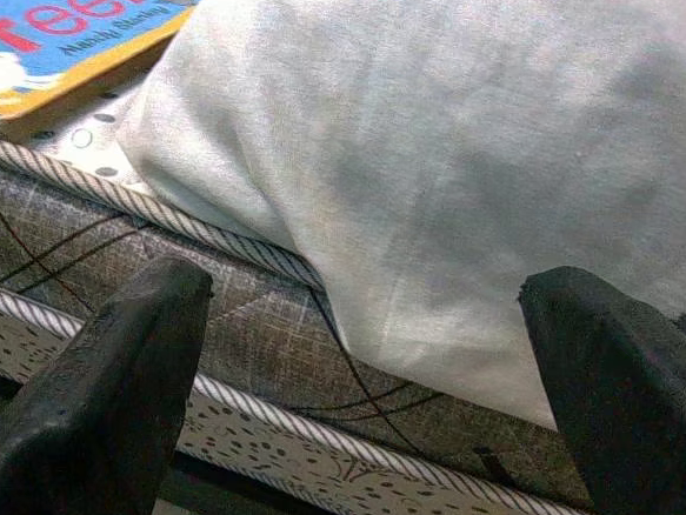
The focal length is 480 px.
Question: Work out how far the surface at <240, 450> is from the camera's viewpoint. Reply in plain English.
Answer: Close to 10.7 in.

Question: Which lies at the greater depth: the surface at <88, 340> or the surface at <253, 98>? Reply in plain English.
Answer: The surface at <253, 98> sits farther back.

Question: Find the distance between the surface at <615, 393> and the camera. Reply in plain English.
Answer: That's 2.8 in.

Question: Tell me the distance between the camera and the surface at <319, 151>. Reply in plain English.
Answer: I'd say 5.3 in.

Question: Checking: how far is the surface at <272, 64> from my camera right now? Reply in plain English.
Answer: The camera is 5.2 in from the surface at <272, 64>.

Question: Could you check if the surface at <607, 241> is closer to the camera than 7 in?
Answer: Yes.

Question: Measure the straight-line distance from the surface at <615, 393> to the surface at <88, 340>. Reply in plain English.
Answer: Roughly 3.0 in.

